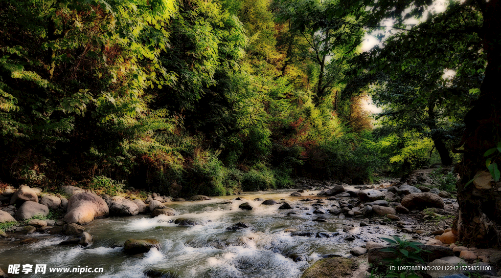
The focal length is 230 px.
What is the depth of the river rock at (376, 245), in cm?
341.0
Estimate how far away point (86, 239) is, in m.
4.371
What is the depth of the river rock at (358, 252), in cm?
360.7
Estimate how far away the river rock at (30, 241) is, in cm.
423.6
